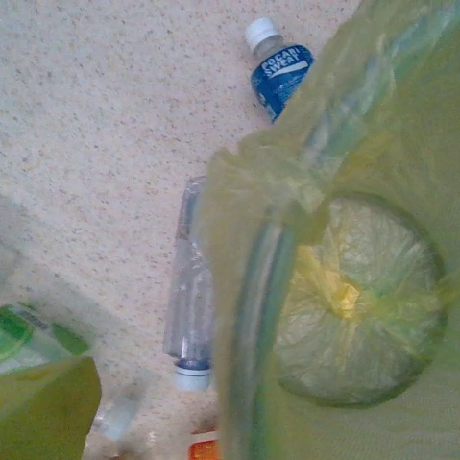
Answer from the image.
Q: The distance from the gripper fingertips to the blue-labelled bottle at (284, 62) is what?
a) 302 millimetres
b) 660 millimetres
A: a
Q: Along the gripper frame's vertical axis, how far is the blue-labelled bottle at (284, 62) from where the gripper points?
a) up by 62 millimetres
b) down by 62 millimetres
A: a
